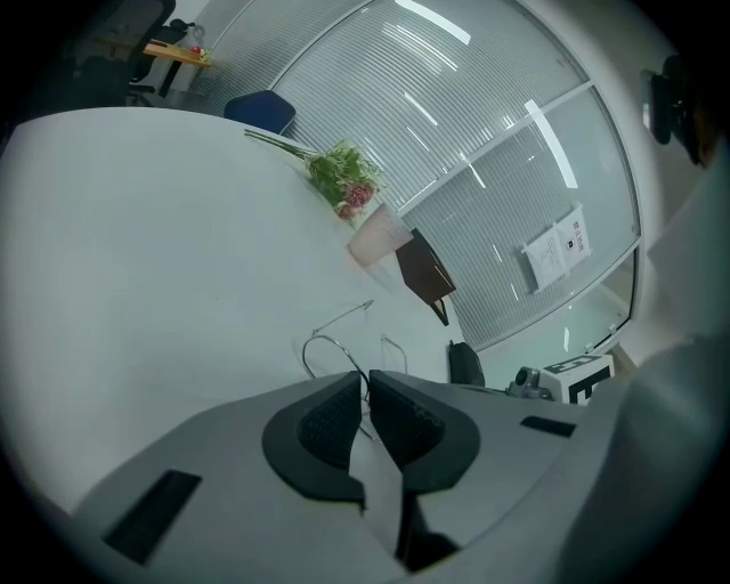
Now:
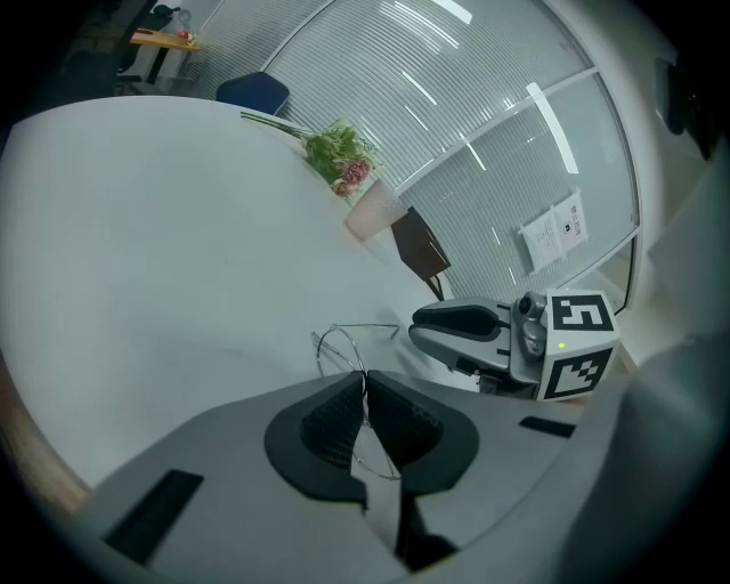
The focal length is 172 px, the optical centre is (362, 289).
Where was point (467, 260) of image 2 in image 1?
[470, 280]
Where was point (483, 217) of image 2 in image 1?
[485, 236]
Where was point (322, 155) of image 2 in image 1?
[325, 177]
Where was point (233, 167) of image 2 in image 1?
[232, 188]
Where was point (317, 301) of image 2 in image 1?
[317, 338]
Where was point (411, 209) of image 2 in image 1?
[415, 231]
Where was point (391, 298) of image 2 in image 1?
[394, 324]
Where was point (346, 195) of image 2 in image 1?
[349, 218]
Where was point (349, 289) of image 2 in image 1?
[351, 321]
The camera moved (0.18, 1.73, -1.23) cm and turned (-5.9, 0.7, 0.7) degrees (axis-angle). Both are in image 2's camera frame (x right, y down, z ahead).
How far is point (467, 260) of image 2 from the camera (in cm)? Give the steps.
Same point in image 1: (470, 280)
Lens distortion: too large to triangulate
Estimated depth ~ 87.9 cm
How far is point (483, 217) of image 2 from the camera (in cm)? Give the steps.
Same point in image 1: (485, 236)
Lens distortion: too large to triangulate
Estimated depth ~ 73.3 cm
